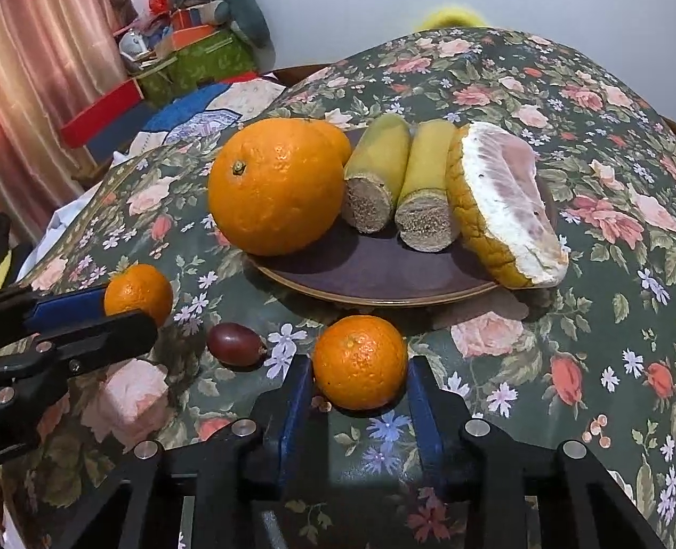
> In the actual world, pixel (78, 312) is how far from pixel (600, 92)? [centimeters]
57.9 cm.
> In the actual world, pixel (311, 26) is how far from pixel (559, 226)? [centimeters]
154.0 cm.
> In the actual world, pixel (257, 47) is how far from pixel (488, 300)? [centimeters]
172.2 cm.
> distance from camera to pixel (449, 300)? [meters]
0.124 m.
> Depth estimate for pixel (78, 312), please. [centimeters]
11.8 cm.
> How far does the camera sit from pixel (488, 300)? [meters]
0.140 m.
